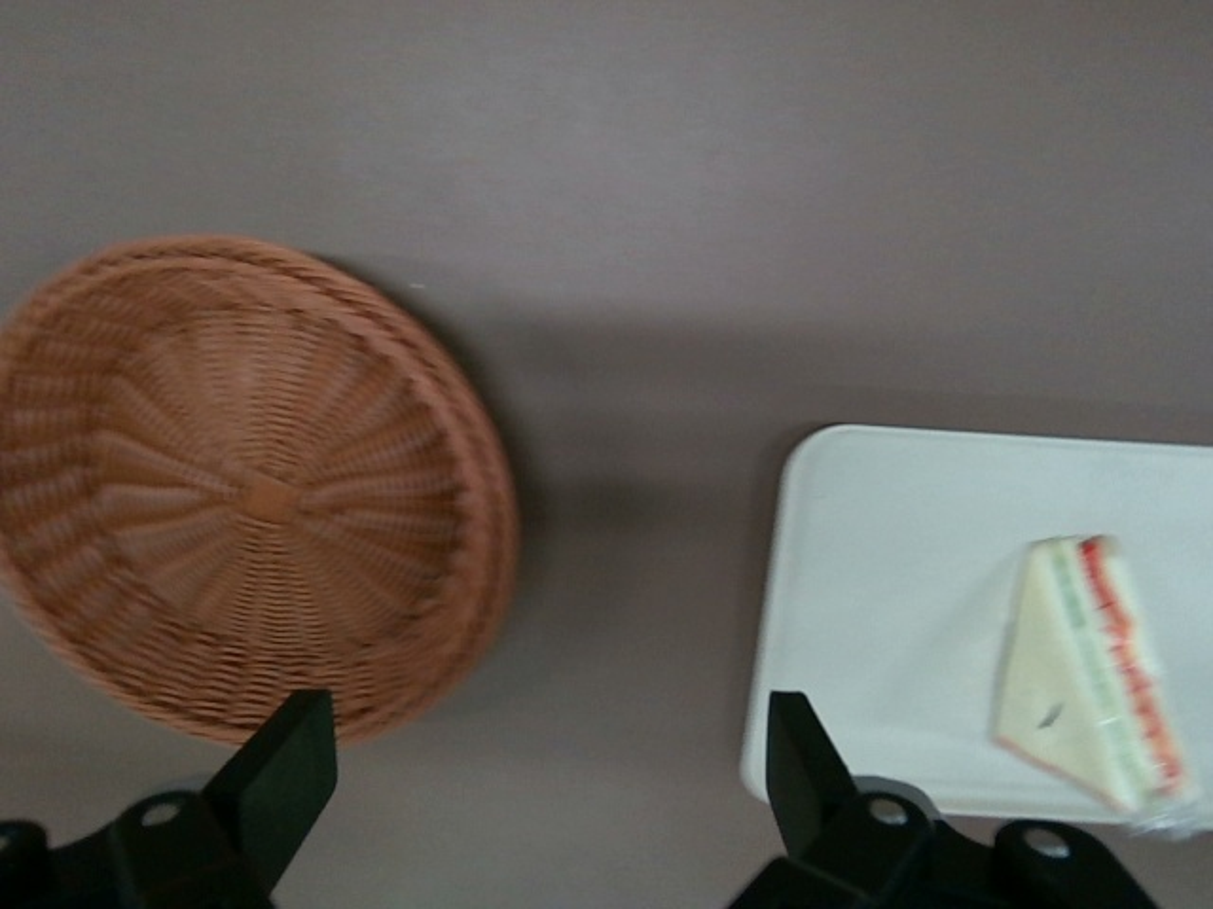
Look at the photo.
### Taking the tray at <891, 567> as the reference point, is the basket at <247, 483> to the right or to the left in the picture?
left

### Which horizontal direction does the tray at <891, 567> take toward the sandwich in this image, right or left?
right

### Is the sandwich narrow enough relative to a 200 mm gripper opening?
Yep.

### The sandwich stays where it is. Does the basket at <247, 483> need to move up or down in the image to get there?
down

